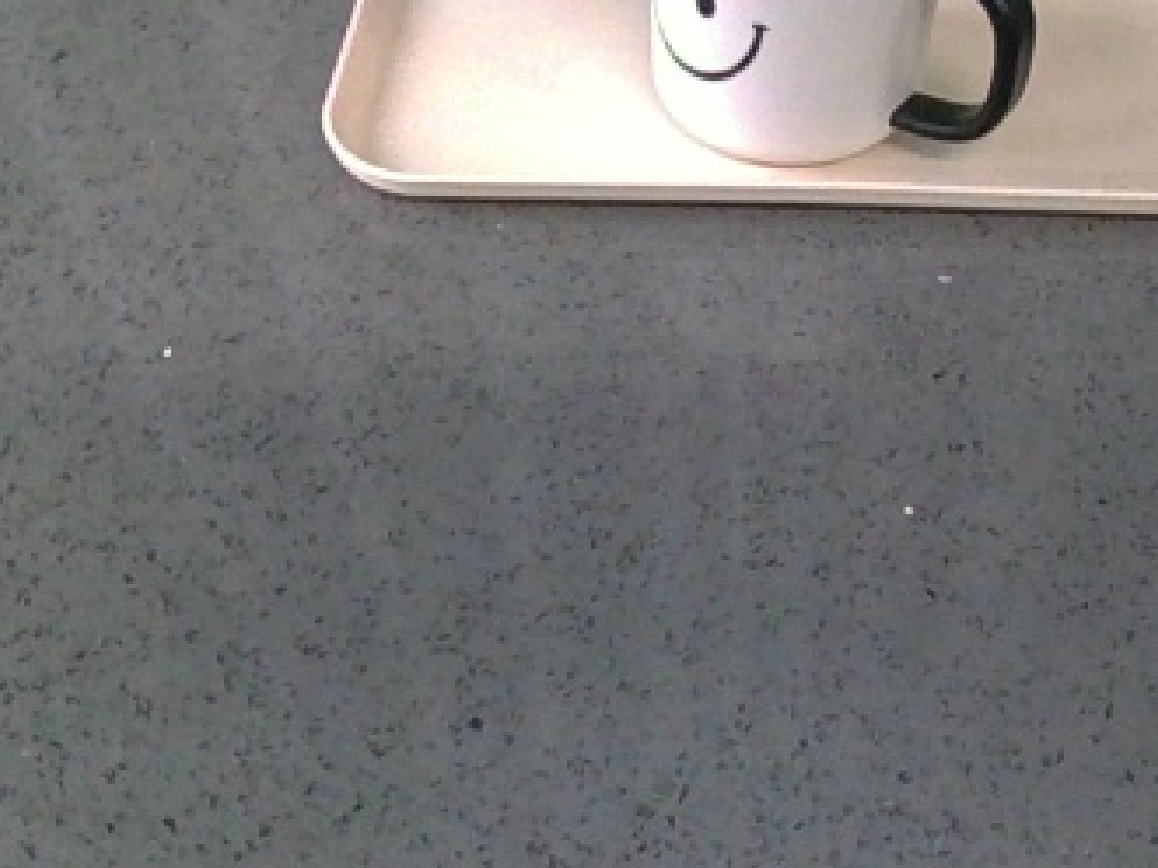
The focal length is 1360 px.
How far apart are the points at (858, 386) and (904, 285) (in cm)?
4.2
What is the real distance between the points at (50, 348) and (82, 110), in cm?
10.9
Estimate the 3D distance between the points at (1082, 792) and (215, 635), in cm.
21.0
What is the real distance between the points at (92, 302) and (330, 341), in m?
0.08
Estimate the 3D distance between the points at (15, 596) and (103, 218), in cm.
13.5
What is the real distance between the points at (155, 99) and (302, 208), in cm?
7.8
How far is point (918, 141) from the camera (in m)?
0.45
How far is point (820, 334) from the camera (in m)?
0.40
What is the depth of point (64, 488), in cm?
36.3
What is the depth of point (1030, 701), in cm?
32.8
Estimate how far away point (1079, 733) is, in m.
0.32
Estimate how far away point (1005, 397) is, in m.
0.39
